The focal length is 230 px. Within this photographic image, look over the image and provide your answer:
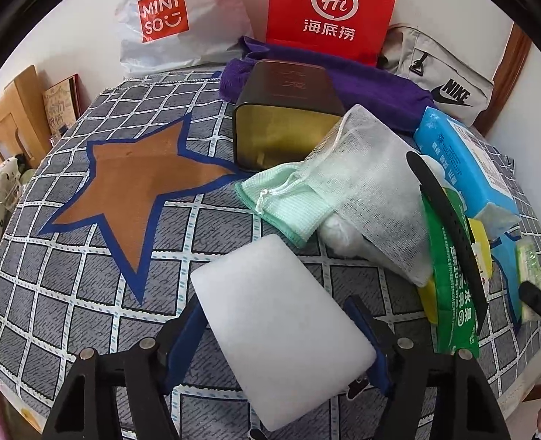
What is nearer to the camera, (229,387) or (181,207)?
(229,387)

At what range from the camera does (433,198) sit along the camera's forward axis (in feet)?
0.34

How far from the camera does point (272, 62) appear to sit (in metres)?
0.19

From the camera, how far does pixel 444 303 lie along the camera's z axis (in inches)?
3.73

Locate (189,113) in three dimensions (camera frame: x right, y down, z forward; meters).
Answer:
(-0.092, -0.123, 0.227)

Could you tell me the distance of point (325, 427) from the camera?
81 mm

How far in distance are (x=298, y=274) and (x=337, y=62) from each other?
0.43 meters

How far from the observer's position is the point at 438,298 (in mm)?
98

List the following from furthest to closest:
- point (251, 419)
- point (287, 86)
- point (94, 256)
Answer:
point (287, 86) > point (94, 256) > point (251, 419)

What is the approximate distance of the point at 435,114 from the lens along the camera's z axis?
200 millimetres

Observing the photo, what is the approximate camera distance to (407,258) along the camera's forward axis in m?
0.11

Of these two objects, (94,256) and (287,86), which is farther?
(287,86)

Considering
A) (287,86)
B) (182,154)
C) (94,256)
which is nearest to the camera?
(94,256)

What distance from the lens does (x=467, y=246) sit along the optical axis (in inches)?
3.93

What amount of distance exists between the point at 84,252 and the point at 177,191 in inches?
3.45

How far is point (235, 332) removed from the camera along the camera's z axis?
0.261 ft

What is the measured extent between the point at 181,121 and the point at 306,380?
249 mm

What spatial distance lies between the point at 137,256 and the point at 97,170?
11.6cm

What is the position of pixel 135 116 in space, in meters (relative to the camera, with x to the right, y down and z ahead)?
(-0.168, -0.134, 0.226)

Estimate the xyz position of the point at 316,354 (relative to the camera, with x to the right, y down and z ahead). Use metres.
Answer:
(0.017, 0.050, 0.073)

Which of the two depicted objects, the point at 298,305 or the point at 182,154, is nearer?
the point at 298,305

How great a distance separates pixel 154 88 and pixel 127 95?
0.142ft

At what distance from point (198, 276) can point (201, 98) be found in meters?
0.24
